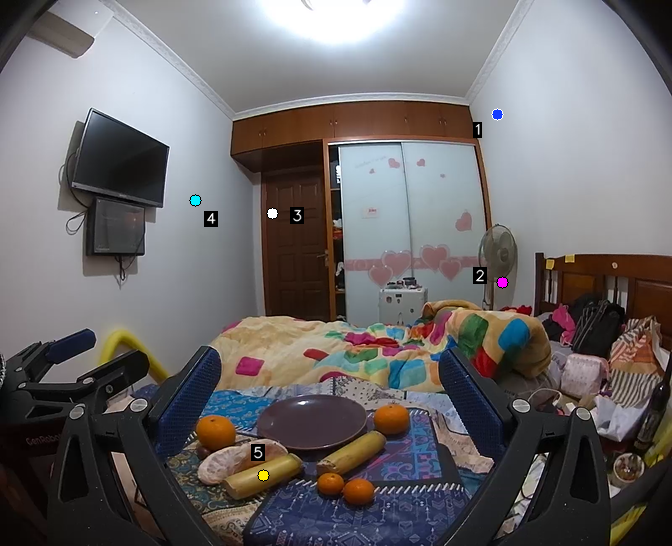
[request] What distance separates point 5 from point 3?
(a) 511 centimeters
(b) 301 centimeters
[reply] b
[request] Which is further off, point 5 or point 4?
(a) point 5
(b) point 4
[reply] b
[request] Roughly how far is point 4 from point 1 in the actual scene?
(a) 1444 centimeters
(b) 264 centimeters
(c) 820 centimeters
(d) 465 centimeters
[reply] b
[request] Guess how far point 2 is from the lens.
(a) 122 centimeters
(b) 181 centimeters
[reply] b
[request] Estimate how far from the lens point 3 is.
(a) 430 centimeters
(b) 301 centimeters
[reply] b
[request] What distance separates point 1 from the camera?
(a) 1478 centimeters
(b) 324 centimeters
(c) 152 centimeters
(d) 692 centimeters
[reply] c
